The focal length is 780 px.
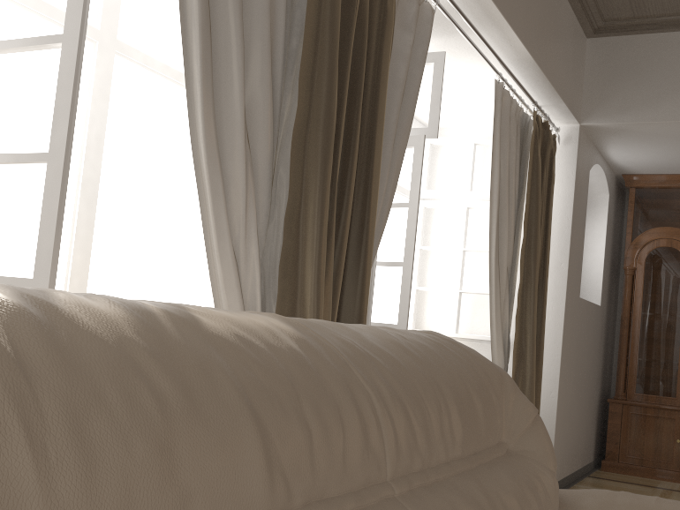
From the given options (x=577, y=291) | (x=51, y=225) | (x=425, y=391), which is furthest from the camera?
(x=577, y=291)

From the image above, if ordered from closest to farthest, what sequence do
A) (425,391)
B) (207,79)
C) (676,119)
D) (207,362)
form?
1. (207,362)
2. (425,391)
3. (207,79)
4. (676,119)

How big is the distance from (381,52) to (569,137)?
266cm

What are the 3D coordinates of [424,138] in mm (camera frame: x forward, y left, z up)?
(3537, -381, 523)

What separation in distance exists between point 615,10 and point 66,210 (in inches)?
134

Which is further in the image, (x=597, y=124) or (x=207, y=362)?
(x=597, y=124)

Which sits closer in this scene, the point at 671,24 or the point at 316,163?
the point at 316,163

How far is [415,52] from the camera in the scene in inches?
121

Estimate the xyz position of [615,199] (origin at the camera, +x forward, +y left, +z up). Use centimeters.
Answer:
(618, -220, 44)

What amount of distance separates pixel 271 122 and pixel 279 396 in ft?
4.40

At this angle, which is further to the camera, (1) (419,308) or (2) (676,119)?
(1) (419,308)

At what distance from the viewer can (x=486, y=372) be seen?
1.72 m

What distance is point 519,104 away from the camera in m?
4.61

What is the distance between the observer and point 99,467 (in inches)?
26.0

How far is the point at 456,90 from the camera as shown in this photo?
448 centimetres

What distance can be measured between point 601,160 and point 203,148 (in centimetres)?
426

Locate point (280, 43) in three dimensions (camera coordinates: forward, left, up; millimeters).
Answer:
(2207, 164, 586)

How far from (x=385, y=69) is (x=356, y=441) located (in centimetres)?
177

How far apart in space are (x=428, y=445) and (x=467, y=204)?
12.8 feet

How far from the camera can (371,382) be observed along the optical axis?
46.4 inches

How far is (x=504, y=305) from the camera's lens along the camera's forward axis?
166 inches

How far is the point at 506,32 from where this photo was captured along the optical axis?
11.7ft

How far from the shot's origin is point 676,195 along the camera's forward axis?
5891mm
